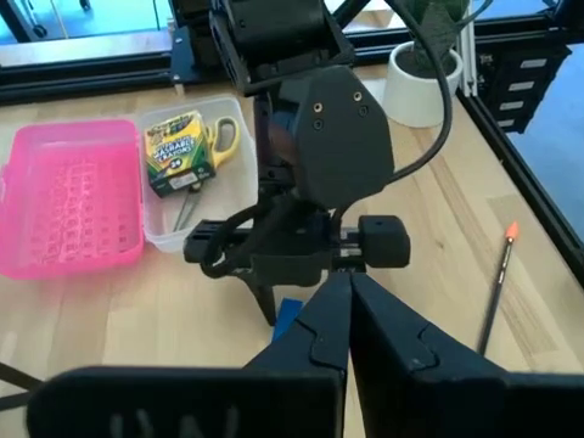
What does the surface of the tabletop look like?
It is light wood with visible grain and darker streaks running through it.

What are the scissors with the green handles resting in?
The scissors actually have yellow handles, and they are resting in a clear plastic container.

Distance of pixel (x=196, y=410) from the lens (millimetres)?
36 mm

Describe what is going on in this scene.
A black robot arm with a gripper is reaching down over a wooden table, close to a small blue object. On the left are a pink plastic lid or tray and an open container with art supplies. A potted plant stands at the back, and a thin brush-like tool with an orange tip lies on the right.

